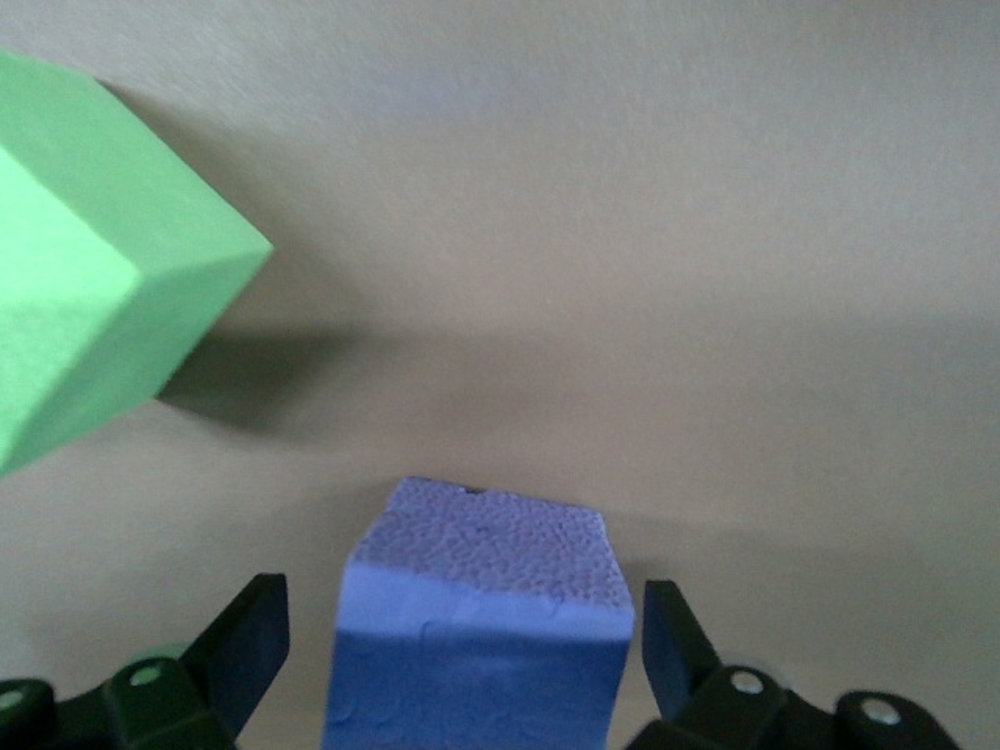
Input: Suppose the green block at (127, 257) leans over sideways onto the purple block at (488, 617). Which side of the green block at (127, 257) should be propped, right or left, camera's view?
Output: right
Input: If the image centre were the origin and the x-axis pointed left, would the green block at (127, 257)'s x value be positive or negative?
Output: positive
